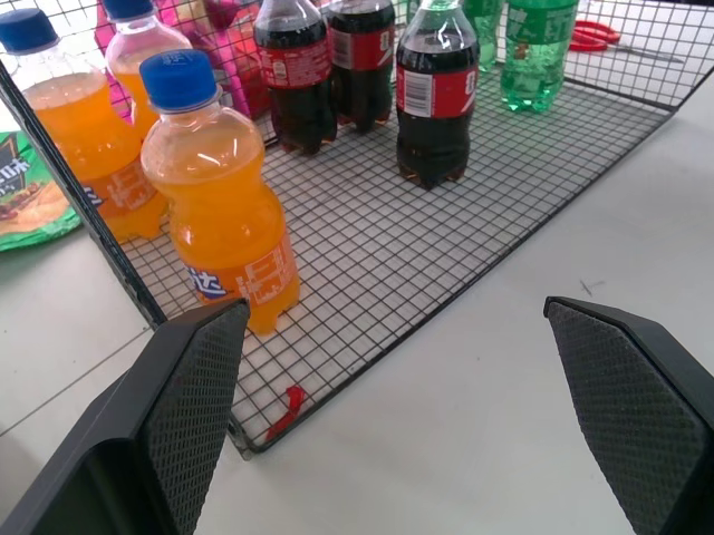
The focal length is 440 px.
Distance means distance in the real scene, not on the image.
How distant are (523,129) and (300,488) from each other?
0.38 meters

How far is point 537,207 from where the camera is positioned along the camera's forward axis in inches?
13.35

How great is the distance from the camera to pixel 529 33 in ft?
1.27

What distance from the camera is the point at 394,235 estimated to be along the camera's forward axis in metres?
0.33

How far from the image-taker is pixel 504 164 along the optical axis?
38.6 cm

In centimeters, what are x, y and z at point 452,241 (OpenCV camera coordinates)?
(7.1, -2.4, 32.1)

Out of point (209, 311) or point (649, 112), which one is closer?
point (209, 311)

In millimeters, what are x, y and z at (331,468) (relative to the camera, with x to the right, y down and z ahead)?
(-11, 95, 212)

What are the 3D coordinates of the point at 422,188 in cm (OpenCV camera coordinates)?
(5.7, -7.1, 37.0)

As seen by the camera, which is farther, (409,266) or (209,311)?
(409,266)

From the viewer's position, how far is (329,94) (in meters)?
0.39

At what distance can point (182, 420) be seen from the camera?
0.07m

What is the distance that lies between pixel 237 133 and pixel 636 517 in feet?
0.64

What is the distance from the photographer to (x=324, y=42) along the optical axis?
355 millimetres

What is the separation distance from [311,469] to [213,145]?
0.16m

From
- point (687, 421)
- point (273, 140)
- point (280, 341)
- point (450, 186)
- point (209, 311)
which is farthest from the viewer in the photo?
point (273, 140)

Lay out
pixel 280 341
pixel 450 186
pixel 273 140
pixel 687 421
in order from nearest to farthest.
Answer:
pixel 687 421 < pixel 280 341 < pixel 450 186 < pixel 273 140

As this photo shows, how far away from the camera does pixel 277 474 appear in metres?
0.21

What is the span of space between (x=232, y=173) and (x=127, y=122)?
161mm

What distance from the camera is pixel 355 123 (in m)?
0.44

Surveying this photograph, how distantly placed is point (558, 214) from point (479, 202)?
6.0 cm

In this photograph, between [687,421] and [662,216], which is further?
[662,216]

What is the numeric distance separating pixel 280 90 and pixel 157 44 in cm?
10.6
